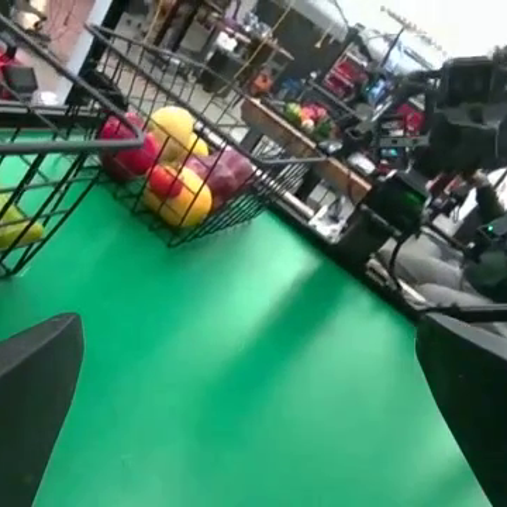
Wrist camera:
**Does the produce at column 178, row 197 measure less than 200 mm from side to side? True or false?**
true

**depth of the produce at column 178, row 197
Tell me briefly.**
The produce at column 178, row 197 lies at roughly 441 mm from the camera.

